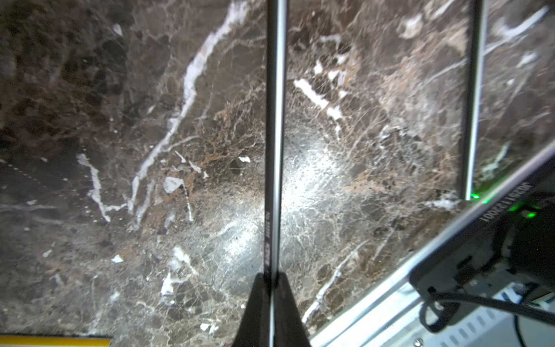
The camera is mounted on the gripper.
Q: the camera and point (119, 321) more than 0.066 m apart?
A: Yes.
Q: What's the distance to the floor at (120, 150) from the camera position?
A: About 0.129 m.
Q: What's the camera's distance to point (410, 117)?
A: About 0.141 m.
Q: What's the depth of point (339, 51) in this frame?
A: About 0.126 m.
